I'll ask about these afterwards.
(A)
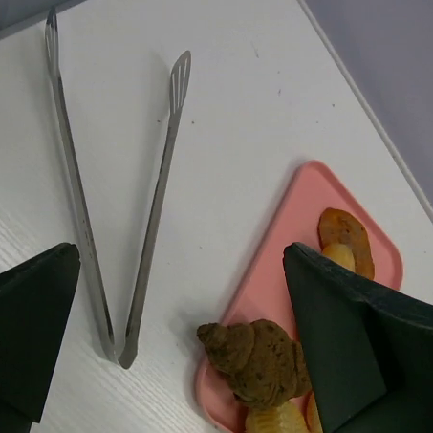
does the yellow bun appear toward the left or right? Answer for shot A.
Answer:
right
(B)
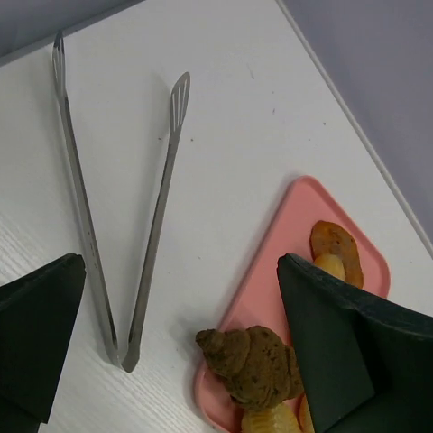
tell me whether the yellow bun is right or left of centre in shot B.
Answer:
right
